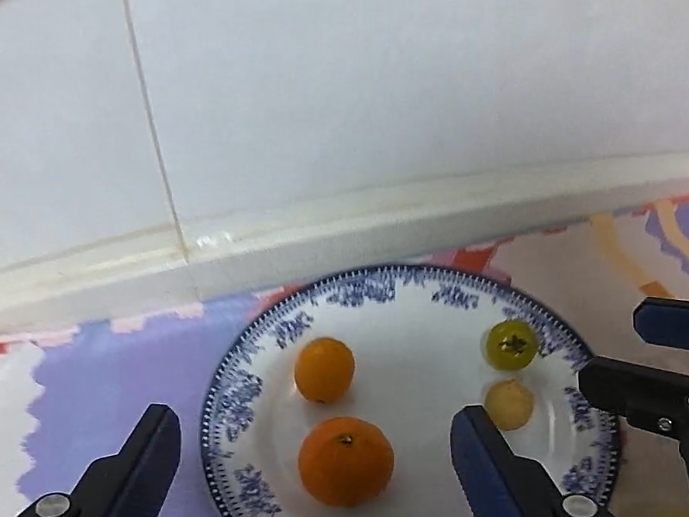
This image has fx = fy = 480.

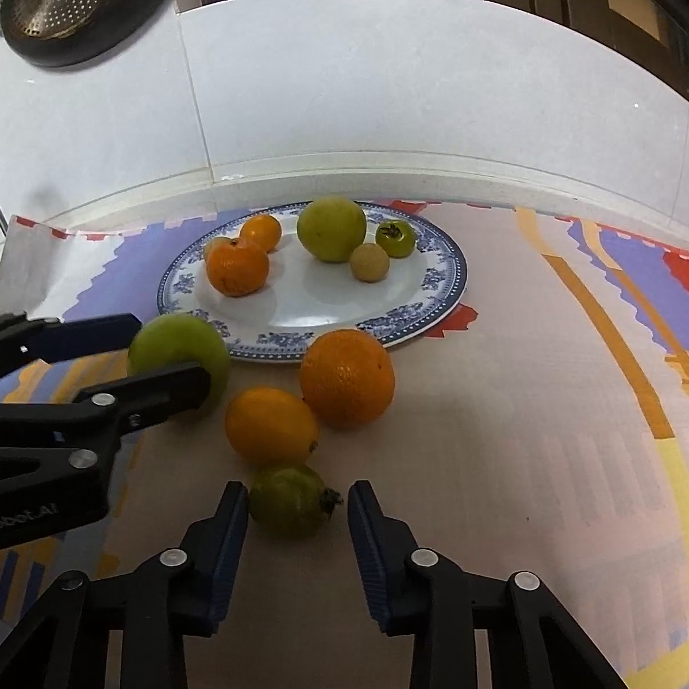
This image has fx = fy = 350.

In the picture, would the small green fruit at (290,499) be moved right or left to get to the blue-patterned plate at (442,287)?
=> right
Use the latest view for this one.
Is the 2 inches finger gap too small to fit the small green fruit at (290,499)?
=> no
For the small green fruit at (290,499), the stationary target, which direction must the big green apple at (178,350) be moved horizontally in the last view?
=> right
